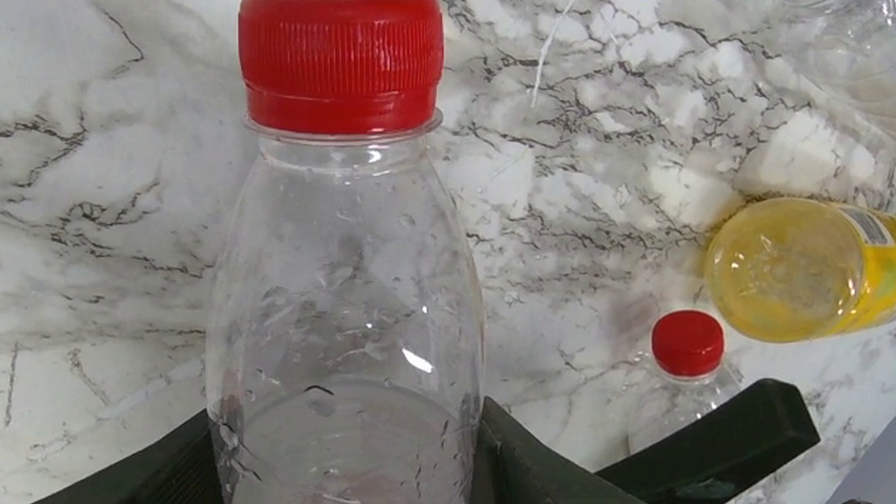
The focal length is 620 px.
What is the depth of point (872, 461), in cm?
60.4
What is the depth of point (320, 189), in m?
0.096
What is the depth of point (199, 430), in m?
0.117
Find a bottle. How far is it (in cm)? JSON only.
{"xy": [818, 269], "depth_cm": 27.4}
